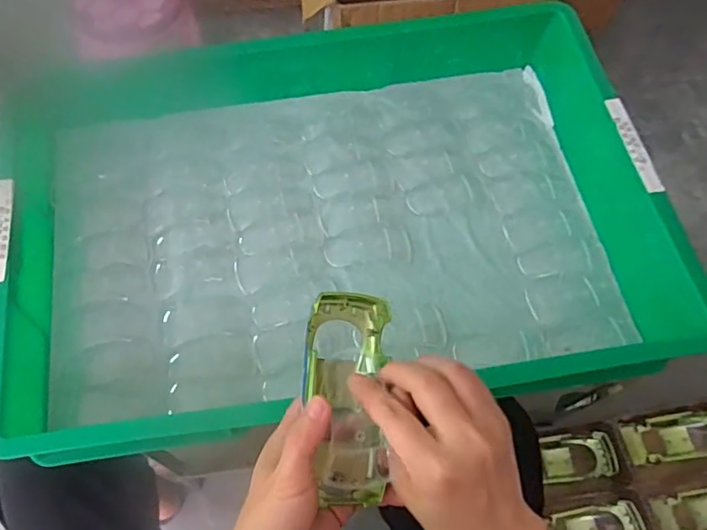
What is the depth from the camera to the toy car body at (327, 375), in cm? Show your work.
Edges: (348, 292), (344, 506)
True size across the line of sight: about 13.7 cm
Size in pixels = sqrt((348 - 344)^2 + (506 - 292)^2) = 214 px
Focal length: about 550 px
Distance from the camera = focal length * true size / size in pixels = 550 * 13.7 / 214 = 35.2 cm
